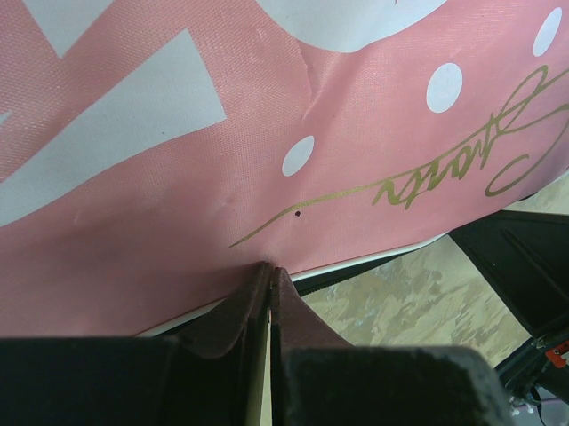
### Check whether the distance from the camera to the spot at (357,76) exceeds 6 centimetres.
Yep.

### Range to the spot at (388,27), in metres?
0.111

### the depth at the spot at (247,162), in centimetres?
11.1

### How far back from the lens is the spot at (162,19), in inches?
3.2

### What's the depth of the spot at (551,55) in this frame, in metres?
0.159

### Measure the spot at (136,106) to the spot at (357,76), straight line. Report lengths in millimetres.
70

